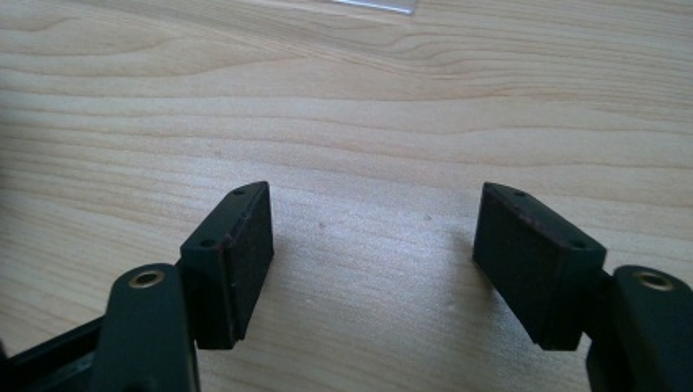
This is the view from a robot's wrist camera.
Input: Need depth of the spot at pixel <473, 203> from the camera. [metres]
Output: 0.113 m
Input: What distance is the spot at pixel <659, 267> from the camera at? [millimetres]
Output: 103 mm
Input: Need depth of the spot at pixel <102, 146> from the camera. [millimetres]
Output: 125 mm
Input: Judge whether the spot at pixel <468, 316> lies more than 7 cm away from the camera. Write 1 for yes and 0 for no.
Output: 1
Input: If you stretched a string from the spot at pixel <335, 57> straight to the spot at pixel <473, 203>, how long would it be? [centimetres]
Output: 8.1 cm
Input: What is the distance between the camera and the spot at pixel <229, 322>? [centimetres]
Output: 6.9 cm
